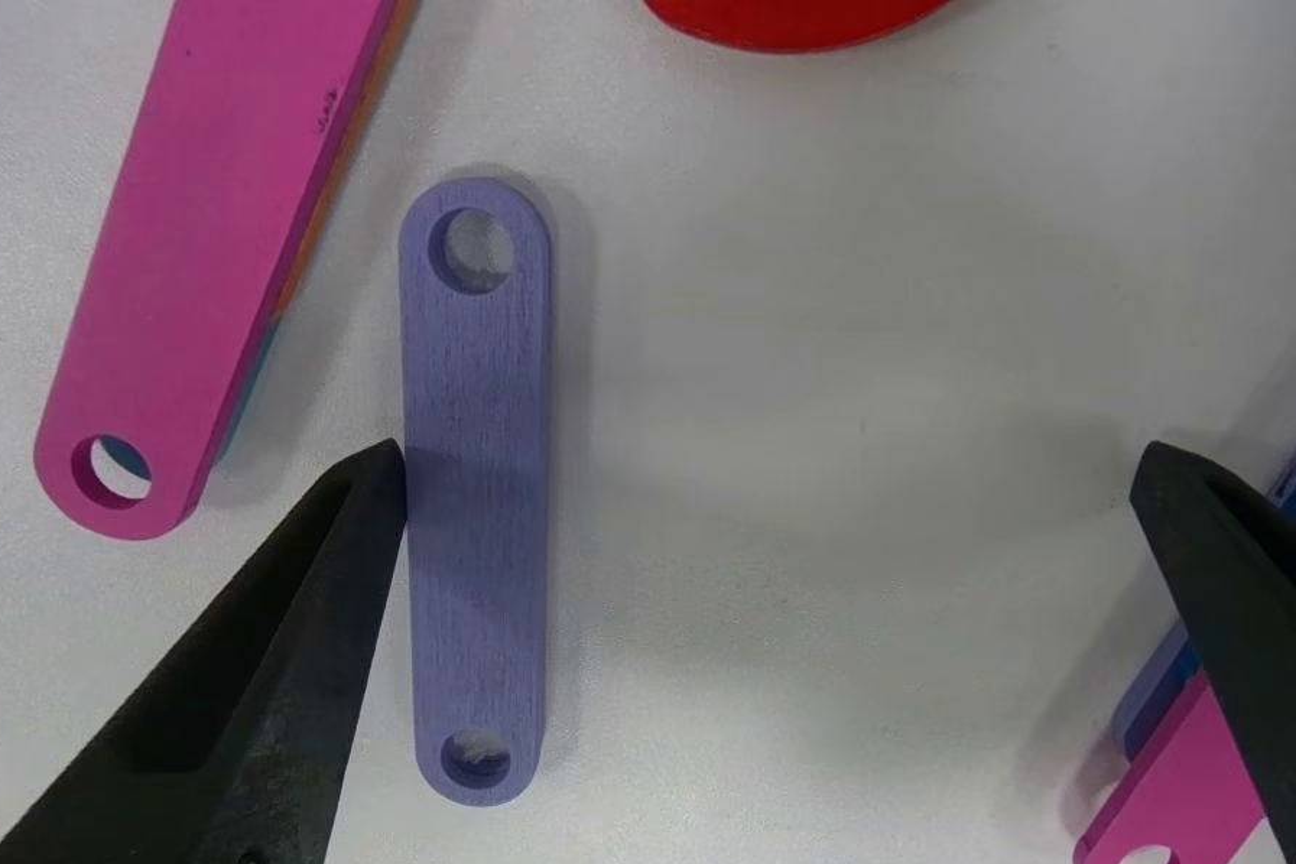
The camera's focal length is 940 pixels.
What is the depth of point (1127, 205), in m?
0.116
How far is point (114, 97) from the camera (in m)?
0.113
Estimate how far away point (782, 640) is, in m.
0.136
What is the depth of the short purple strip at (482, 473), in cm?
13.0
